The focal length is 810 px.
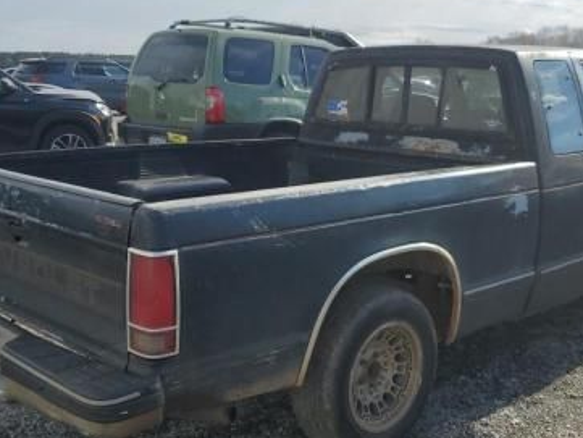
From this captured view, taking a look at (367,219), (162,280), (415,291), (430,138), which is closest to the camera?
(162,280)

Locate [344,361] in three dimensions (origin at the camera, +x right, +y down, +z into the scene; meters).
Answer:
(0.22, 0.59, 3.31)

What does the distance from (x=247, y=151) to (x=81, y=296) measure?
7.40 feet

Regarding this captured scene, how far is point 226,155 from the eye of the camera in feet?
16.6

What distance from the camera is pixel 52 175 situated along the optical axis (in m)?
4.32

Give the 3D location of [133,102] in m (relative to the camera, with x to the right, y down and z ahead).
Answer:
(-1.87, -1.38, 9.84)

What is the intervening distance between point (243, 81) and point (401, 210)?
635 centimetres

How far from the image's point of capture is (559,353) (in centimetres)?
478

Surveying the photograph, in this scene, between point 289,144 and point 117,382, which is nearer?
point 117,382

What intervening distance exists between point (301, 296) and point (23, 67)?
66.9 feet

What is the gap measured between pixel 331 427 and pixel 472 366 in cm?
152

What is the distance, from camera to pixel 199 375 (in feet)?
9.35

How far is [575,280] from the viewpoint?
14.7ft

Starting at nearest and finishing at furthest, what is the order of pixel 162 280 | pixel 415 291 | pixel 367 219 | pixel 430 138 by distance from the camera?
pixel 162 280 → pixel 367 219 → pixel 415 291 → pixel 430 138

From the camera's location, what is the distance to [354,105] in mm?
5039

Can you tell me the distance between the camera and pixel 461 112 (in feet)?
14.6

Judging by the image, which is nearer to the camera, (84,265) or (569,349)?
(84,265)

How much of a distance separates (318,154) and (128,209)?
8.31 feet

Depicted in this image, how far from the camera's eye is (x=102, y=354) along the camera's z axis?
2.94m

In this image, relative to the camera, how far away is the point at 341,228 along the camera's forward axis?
10.4 ft

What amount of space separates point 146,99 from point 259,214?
7.08 m

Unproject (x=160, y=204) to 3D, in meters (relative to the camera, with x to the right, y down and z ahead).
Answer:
(-0.44, -0.05, 2.76)
